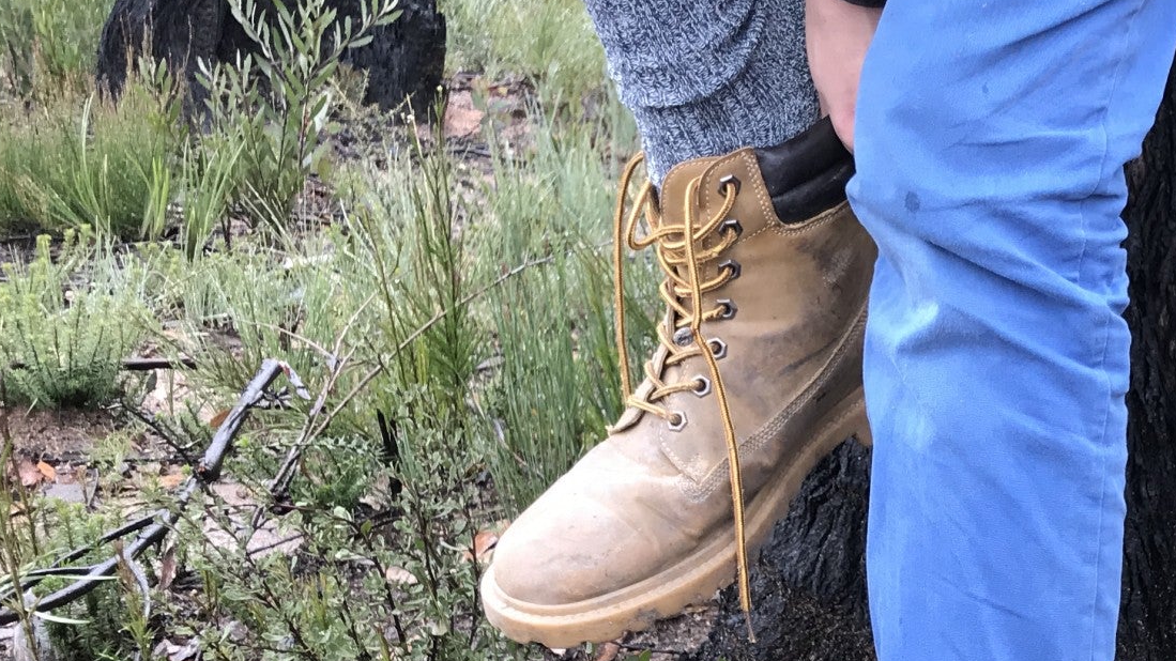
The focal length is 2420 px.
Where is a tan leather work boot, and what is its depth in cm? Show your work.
Location: (705, 399)
Opposite edges: (578, 642), (837, 141)
Size in the image = √((837 - 578)² + (642 - 141)²) = 564 px
True size ≈ 31.4 cm
Distance = focal length · true size / size in the image = 2420 · 31.4 / 564 = 134.7 cm
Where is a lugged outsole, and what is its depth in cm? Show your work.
Location: (683, 575)
Opposite edges: (517, 642), (867, 441)
Size in the image = √((867 - 517)² + (642 - 441)²) = 404 px
True size ≈ 22.3 cm
Distance = focal length · true size / size in the image = 2420 · 22.3 / 404 = 133.6 cm
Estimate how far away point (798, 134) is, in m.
1.33
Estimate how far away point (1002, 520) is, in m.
1.13
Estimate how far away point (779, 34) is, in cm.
131.9
